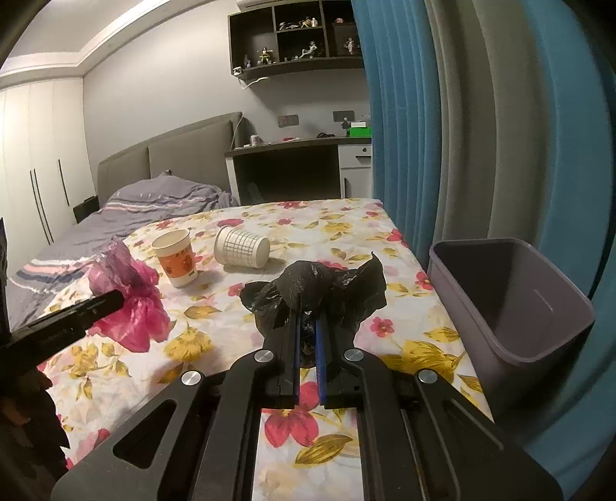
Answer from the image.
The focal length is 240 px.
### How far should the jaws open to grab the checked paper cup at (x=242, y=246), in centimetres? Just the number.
5.9

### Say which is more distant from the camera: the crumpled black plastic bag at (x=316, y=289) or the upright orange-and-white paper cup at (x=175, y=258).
upright orange-and-white paper cup

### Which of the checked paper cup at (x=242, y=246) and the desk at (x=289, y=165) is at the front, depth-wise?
checked paper cup

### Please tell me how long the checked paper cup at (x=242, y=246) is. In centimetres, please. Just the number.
9.3

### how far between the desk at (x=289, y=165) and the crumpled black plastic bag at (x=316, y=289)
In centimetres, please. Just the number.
166.9

